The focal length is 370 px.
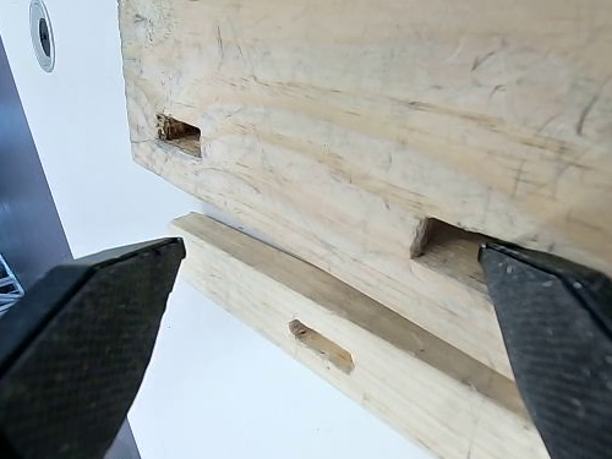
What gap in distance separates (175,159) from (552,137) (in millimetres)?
136

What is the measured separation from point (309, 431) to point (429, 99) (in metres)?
0.170

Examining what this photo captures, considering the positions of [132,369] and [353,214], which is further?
[353,214]

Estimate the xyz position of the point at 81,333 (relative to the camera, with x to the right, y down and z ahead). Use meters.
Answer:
(-0.037, 0.017, 0.066)

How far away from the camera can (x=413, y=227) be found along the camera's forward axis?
3.74 inches

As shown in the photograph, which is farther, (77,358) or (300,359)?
(300,359)

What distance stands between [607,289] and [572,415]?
0.022m

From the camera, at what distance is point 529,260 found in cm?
7.1

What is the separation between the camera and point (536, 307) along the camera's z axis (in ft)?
0.221

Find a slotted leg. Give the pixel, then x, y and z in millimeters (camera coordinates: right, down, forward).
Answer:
[353, 349], at (15, 38, 117)

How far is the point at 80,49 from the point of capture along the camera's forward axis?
254 millimetres

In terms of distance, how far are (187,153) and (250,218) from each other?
0.040 meters

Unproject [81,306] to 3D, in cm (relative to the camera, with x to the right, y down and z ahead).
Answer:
(-3.7, 1.3, 6.6)

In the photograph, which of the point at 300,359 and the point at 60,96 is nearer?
the point at 300,359

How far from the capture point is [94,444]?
6.9cm

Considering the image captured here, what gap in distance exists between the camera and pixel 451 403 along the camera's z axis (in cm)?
9.8

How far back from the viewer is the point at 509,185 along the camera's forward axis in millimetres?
76

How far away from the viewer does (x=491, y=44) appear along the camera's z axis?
71 mm
